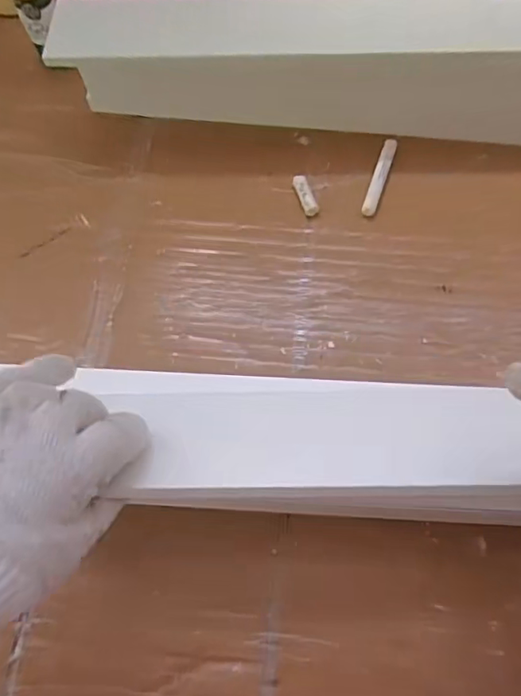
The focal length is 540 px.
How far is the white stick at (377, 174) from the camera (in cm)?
53.0
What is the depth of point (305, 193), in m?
0.518
